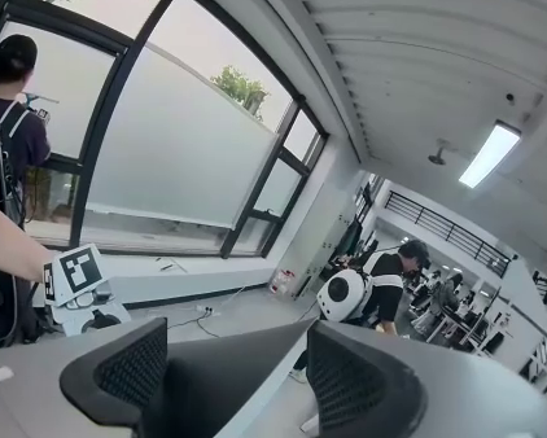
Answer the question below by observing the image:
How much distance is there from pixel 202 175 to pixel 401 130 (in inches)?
99.86

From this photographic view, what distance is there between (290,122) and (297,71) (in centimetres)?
58.6

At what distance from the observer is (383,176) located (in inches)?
141.29

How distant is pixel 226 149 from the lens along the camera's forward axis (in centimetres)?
181.8

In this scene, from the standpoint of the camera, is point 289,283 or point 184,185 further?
point 289,283

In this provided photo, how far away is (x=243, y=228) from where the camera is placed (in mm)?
2633

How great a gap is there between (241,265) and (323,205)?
4.685 feet

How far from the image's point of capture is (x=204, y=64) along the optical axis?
1275mm

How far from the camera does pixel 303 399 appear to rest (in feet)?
4.662

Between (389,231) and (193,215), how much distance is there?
8.348 m

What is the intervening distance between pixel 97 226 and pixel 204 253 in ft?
3.944

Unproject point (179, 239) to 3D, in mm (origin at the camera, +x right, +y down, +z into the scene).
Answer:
(-991, 213, 1909)

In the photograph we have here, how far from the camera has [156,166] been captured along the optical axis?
1370 millimetres

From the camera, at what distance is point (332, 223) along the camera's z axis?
273.7cm

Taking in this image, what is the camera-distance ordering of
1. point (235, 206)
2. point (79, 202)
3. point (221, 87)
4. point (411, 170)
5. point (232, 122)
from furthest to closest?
point (411, 170)
point (235, 206)
point (232, 122)
point (221, 87)
point (79, 202)

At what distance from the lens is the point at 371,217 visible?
8.090 m

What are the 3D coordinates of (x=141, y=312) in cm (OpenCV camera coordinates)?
(-114.0, 84.7, 137.8)

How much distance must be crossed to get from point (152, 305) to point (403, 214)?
889.9cm

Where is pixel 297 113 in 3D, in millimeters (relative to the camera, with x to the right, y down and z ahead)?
(316, -1255, 2222)

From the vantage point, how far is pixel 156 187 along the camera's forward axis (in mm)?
1444

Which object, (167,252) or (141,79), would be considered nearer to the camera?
(141,79)

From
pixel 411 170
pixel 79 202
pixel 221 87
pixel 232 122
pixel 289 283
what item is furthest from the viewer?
pixel 411 170

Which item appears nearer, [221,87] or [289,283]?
[221,87]
